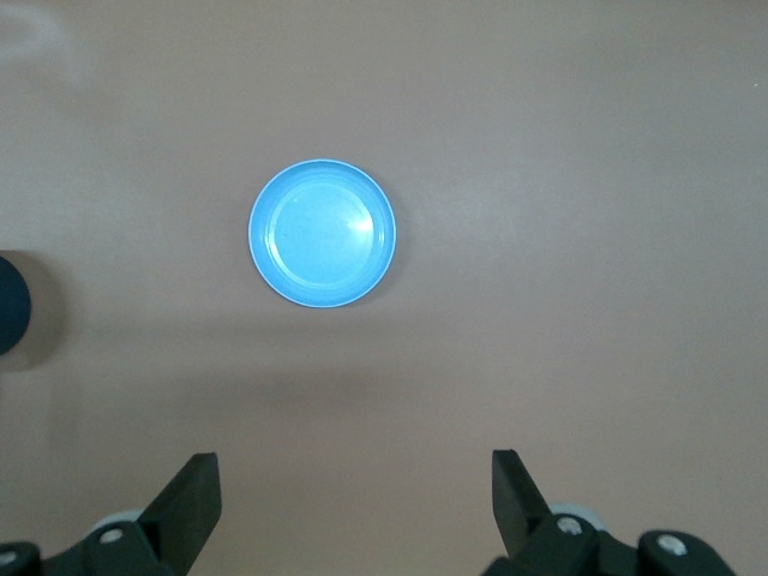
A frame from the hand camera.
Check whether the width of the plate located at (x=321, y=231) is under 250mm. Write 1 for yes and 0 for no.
1
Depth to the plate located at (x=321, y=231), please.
24.8in
